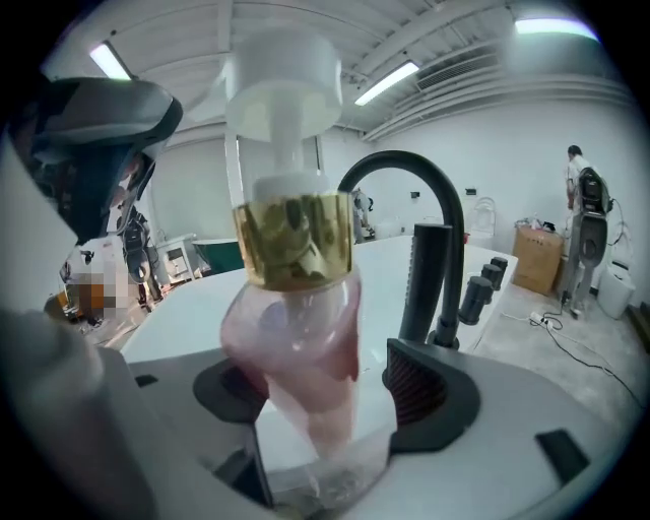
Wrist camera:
the black arched faucet seen at (408, 160) z distance from camera	0.15 meters
depth of the spot at (394, 134)	2.89 meters
depth of the spot at (416, 203)	3.07 meters
nearest pick (the spot at (346, 163), the spot at (351, 173))	The spot at (351, 173)
estimated depth of the spot at (442, 143)	2.09 meters
